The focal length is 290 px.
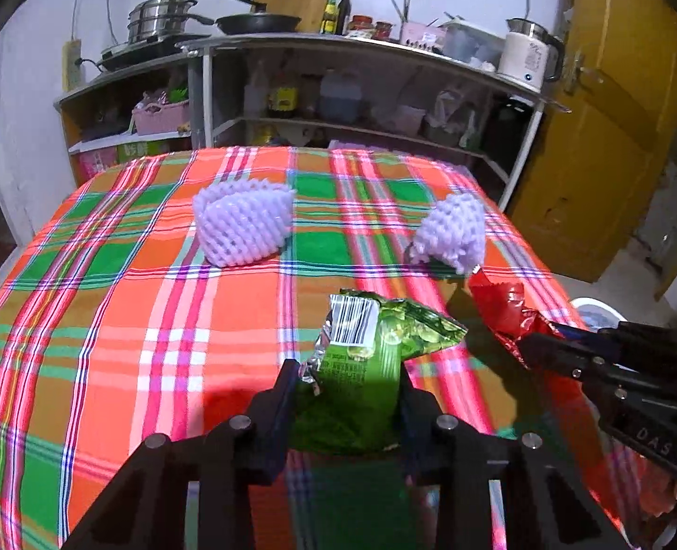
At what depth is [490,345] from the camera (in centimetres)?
17.6

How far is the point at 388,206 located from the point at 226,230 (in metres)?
0.179

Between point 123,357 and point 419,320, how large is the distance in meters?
0.165

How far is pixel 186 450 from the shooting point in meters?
0.066

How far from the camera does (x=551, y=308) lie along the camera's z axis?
0.688ft

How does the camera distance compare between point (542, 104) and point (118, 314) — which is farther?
point (542, 104)

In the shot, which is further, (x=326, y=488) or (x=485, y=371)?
(x=485, y=371)

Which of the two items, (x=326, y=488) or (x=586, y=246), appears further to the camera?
(x=586, y=246)

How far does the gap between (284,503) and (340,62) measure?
3.929 feet

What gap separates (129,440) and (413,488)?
5.70 inches

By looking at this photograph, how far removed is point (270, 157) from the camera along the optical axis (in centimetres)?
33.8

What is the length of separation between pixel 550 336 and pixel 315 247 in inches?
7.00

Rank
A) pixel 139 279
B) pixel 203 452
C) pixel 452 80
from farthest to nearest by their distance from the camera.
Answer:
1. pixel 452 80
2. pixel 139 279
3. pixel 203 452

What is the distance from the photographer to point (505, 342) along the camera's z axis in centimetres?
14.4

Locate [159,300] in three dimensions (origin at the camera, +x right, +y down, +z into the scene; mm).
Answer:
(-120, 16, 166)

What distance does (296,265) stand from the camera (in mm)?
209

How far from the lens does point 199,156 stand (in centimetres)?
33.6

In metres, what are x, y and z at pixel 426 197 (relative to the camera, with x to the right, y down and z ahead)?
(0.102, -0.091, 0.320)

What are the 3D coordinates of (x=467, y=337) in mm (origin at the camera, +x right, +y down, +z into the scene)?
(87, 42, 179)

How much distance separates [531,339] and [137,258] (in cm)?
28.2

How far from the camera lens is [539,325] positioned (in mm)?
137

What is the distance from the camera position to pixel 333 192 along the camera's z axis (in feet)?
0.994

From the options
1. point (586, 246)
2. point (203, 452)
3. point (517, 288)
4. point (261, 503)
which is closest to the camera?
point (203, 452)
